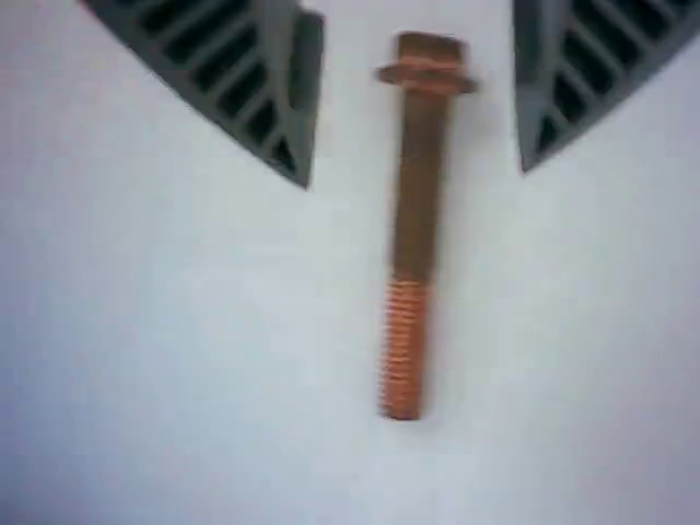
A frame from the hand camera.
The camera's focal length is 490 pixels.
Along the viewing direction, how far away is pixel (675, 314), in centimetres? 20.1 cm
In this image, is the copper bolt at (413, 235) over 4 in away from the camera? yes
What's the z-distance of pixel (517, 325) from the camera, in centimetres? 20.9 cm
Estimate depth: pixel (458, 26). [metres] 0.211 m
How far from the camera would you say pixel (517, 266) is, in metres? 0.209 m
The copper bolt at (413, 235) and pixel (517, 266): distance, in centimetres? 4.6 cm
